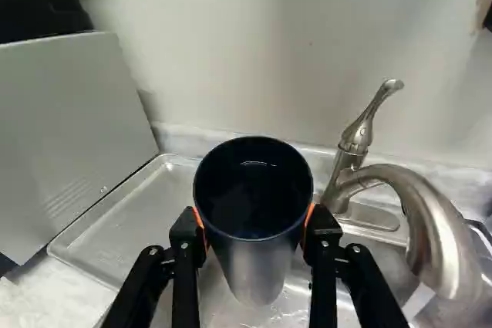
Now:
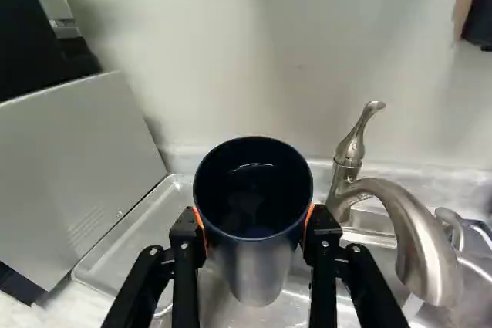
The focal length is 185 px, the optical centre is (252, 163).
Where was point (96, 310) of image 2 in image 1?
[72, 288]
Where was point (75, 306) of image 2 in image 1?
[49, 282]
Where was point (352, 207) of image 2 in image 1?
[352, 199]
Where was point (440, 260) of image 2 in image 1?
[458, 251]
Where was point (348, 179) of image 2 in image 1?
[352, 167]
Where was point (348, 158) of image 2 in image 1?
[355, 144]
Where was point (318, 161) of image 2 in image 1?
[320, 150]
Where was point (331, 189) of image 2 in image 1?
[331, 178]
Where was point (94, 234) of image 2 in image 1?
[74, 208]
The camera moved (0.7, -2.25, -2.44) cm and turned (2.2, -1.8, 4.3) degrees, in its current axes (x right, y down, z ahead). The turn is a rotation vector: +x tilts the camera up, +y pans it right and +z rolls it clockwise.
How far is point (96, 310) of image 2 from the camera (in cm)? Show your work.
Match in image 1: (72, 288)
Lens distortion: too large to triangulate
Depth ~ 30.6 cm
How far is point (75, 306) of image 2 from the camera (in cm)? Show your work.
Match in image 1: (49, 282)
Lens distortion: too large to triangulate
Depth ~ 31.2 cm
